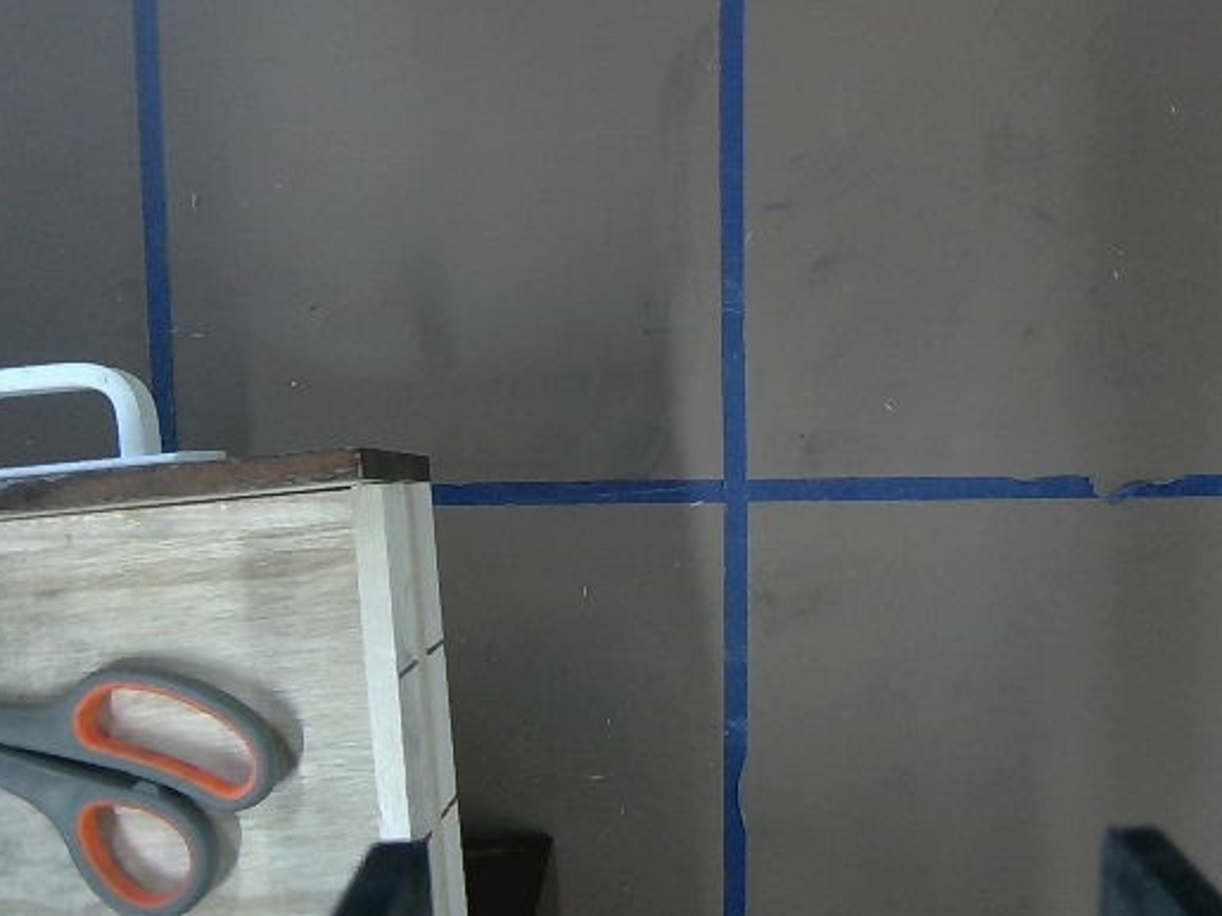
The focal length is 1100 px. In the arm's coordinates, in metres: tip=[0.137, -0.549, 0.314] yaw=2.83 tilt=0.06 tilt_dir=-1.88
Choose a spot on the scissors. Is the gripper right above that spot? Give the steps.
Scissors: at (119, 796)
Where the gripper would land: (711, 559)
Offset right in the picture ~ -0.196 m
Offset up in the picture ~ -0.055 m
Picture right, in the arm's axes = (cos(yaw), sin(yaw)) = (cos(2.83), sin(2.83)) = (-0.952, 0.307)
Picture up, in the arm's axes = (-sin(yaw), cos(yaw)) = (-0.307, -0.952)
Move = offset right * picture right + offset up * picture up = -0.196 * (-0.952, 0.307) + (-0.055) * (-0.307, -0.952) = (0.203, -0.008) m
New position = tip + move = (0.137, -0.549) + (0.203, -0.008) = (0.340, -0.557) m
Distance to move = sqrt(0.203**2 + (-0.008)**2) = 0.203 m
Lined up (within 0.02 m)? 0.203 >= 0.02, so no
